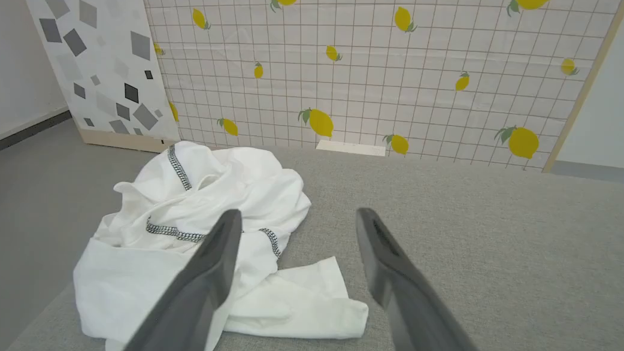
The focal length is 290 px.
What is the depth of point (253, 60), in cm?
92.1
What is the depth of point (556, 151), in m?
0.811
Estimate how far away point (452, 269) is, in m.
0.257
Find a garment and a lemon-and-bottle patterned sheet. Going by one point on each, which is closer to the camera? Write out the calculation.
Garment: pixel (199, 181), depth ~ 29.6 cm
Lemon-and-bottle patterned sheet: pixel (435, 75), depth ~ 79.9 cm
Comparison: 29.6 < 79.9
Closer: garment
